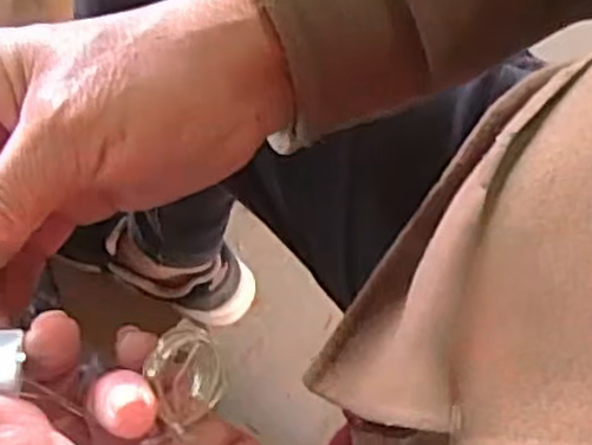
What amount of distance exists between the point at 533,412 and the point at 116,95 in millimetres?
145

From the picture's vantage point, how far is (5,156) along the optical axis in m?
0.22

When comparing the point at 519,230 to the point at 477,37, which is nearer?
the point at 519,230

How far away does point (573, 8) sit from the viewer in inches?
12.73

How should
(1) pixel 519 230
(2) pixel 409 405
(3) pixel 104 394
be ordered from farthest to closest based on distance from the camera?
1. (2) pixel 409 405
2. (1) pixel 519 230
3. (3) pixel 104 394

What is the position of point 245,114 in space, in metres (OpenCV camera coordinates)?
(-0.016, -0.033, 0.255)

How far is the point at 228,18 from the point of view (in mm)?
244

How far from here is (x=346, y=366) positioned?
1.395 ft

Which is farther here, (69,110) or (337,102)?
(337,102)

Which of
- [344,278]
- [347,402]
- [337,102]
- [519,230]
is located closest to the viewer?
[519,230]

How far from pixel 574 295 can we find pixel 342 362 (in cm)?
21.0

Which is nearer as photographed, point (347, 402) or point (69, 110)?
point (69, 110)

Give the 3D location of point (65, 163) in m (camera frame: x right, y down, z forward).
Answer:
(-0.064, -0.016, 0.227)

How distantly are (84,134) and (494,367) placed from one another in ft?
0.44

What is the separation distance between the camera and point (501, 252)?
25.2 centimetres

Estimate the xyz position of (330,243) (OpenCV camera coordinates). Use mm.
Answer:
(20, 12, 484)

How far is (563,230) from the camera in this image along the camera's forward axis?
0.23 m

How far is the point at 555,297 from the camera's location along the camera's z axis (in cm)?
23.8

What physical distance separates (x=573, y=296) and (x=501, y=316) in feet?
0.07

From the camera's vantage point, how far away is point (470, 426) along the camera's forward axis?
0.798 ft

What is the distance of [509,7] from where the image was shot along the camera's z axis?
11.68 inches

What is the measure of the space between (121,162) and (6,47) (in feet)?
0.17

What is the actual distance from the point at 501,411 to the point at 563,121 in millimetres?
85
